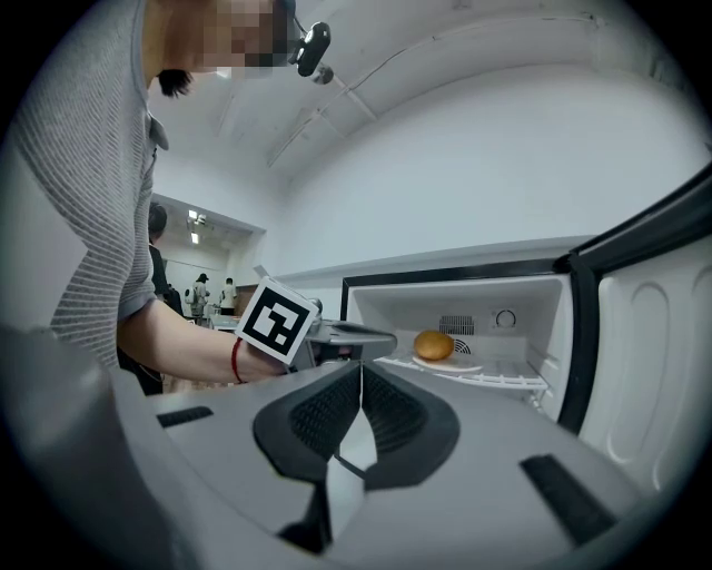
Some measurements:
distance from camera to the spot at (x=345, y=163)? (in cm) 154.1
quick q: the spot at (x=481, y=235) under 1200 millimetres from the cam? Yes
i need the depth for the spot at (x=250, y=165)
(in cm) 193.1
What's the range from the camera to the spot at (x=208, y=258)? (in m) 3.561
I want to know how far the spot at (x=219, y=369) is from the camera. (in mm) 151
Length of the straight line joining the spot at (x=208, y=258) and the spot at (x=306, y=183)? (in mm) 3673
